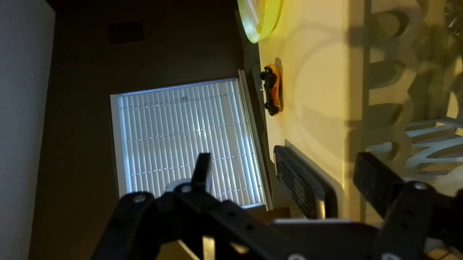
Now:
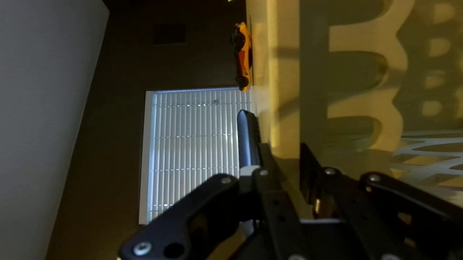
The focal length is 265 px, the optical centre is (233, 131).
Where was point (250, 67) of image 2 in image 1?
[280, 98]
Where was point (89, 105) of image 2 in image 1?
[48, 115]
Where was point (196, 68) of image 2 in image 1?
[159, 66]
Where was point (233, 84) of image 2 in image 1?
[200, 80]
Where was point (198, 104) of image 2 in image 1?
[166, 103]
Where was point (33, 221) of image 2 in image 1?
[7, 246]
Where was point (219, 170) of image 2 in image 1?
[196, 166]
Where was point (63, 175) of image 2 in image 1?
[31, 193]
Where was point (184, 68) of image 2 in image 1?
[147, 67]
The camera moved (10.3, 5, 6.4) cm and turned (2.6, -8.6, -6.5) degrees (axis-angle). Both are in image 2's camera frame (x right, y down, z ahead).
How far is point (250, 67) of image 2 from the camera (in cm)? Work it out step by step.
In image 1: (280, 98)
Lens distortion: small
Without the rotation = (280, 98) rotated by (-2.6, 8.6, 6.5) degrees = (325, 117)
Disparity in x = 325 - 250 = 75 px
Pixels from centre = 325 - 233 = 92 px
Depth = (focal length * move right - pixels from centre * move ahead) / disparity = (265 * 10.3 - 92 * 6.4) / 75 = (2729.5 - 588.8) / 75 = 2140.7 / 75 = 28.5 cm
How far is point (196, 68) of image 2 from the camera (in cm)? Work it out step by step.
In image 1: (159, 66)
Lens distortion: small
Without the rotation = (159, 66) rotated by (-2.6, 8.6, 6.5) degrees = (208, 75)
Disparity in x = 208 - 196 = 12 px
Pixels from centre = 208 - 233 = -25 px
Depth = (focal length * move right - pixels from centre * move ahead) / disparity = (265 * 10.3 - (-25) * 6.4) / 12 = (2729.5 - (-160)) / 12 = 2889.5 / 12 = 240.8 cm
